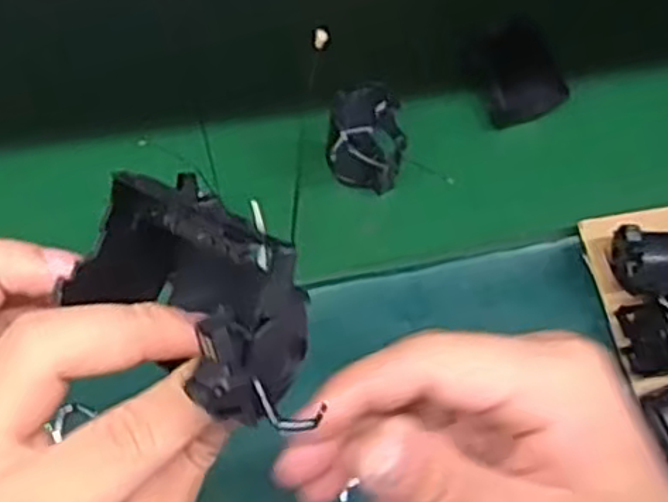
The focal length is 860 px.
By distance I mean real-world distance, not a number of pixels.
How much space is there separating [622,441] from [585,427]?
14 mm

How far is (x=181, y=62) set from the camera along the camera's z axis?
2.554 feet

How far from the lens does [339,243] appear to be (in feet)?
1.896

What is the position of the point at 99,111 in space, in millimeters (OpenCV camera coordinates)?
(-216, -129, 786)

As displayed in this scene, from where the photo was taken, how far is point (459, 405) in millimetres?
249

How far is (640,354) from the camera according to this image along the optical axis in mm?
547

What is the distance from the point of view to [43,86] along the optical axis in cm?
76.6

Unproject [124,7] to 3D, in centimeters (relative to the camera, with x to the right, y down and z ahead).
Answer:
(-18.5, -21.4, 75.6)

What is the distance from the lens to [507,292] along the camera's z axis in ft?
1.816

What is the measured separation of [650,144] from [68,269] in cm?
57.1

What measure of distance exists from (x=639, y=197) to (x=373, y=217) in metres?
0.244

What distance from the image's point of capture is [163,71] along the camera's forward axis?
0.781 metres

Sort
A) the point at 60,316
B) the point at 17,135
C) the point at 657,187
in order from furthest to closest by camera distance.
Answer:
the point at 17,135, the point at 657,187, the point at 60,316

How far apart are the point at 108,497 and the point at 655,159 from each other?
59.4 cm

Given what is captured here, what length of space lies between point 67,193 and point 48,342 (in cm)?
37.1

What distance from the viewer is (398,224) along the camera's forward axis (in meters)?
0.600

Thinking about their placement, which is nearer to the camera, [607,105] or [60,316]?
[60,316]

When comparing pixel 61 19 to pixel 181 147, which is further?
pixel 61 19

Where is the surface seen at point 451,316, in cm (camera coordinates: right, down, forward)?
(7.5, 4.2, 55.4)

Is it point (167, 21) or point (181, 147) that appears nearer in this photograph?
point (181, 147)

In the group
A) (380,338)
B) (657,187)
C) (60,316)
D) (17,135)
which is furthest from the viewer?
(17,135)

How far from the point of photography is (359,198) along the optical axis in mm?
586

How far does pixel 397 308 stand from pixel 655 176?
11.08 inches
